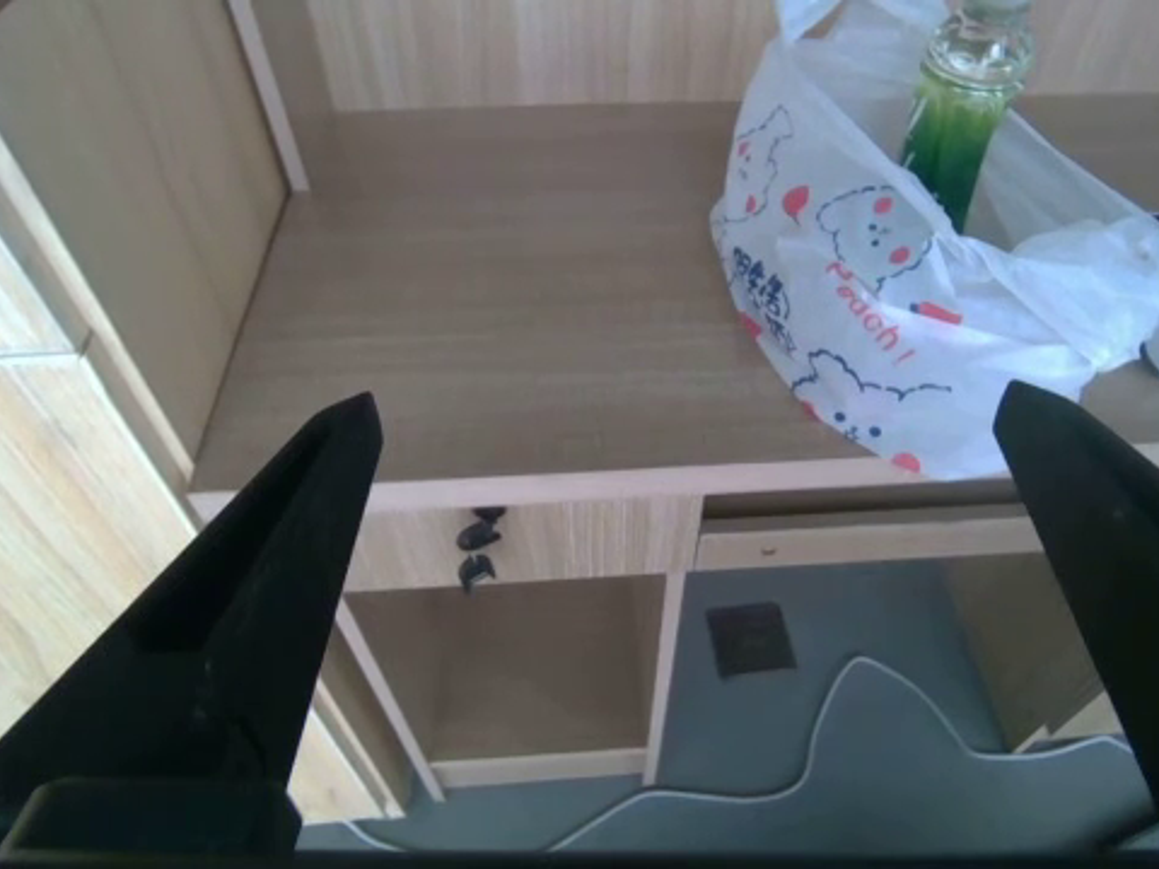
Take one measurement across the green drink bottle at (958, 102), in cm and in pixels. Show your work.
True span ≈ 5.6 cm
Edge pixels: (917, 86), (1000, 119)
Span in pixels = sqrt((1000 - 917)^2 + (119 - 86)^2) = 89 px
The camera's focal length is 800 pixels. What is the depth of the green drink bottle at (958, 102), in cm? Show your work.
Distance = focal length * true span / span in pixels = 800 * 5.6 / 89 = 50.3 cm
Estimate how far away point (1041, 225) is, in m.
0.544
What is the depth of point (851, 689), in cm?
111.4
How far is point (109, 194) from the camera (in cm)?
40.7
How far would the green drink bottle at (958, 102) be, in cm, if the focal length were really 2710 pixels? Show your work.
Distance = focal length * true span / span in pixels = 2710 * 5.6 / 89 = 170.5 cm
